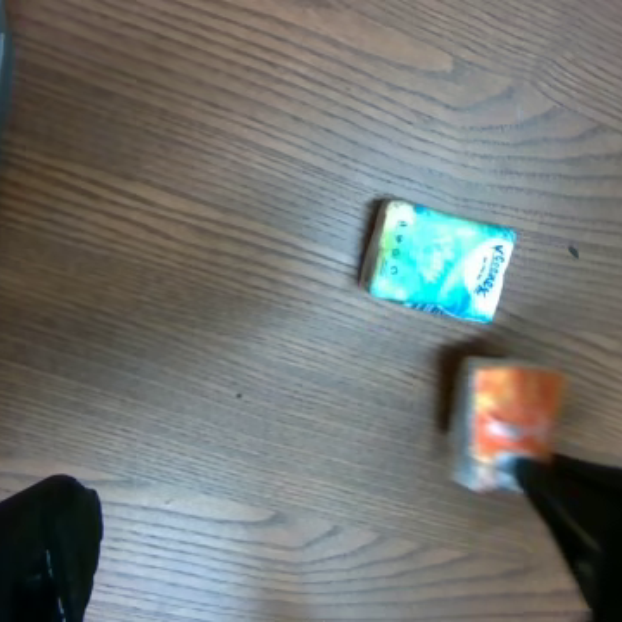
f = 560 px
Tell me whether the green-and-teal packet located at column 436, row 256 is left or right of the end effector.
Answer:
right
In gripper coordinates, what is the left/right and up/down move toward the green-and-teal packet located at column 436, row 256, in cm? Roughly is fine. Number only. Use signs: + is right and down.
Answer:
[4, 3]
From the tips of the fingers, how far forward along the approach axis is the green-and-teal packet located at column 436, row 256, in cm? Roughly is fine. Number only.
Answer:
21
